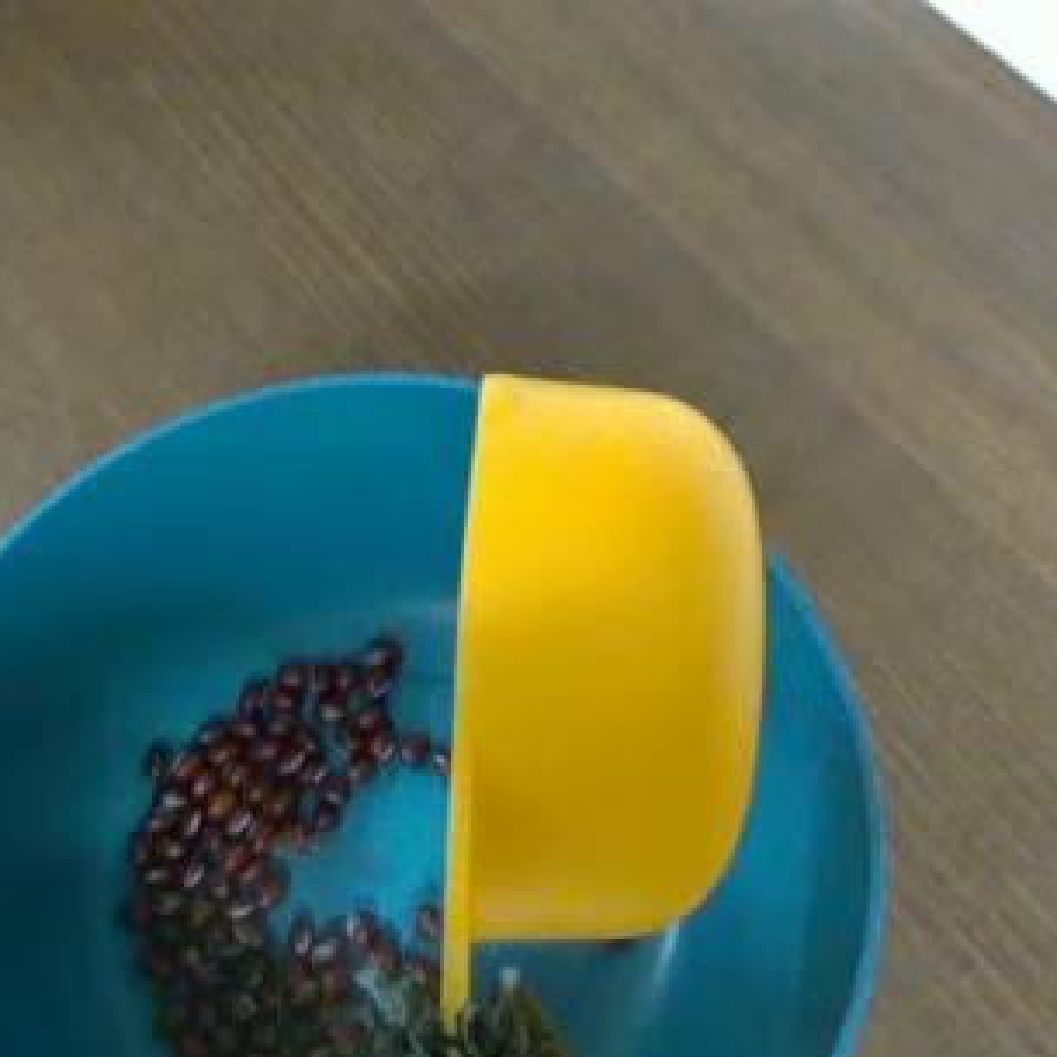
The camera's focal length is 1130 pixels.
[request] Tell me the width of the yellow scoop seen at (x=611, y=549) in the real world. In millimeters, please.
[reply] 29 mm.
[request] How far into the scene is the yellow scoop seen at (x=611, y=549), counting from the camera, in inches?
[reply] 4.1 in.
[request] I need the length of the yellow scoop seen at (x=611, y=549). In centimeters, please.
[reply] 5.6 cm.
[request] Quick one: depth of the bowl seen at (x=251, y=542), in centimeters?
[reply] 24.4 cm.
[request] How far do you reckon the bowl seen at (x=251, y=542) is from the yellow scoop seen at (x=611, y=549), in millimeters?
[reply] 152 mm.
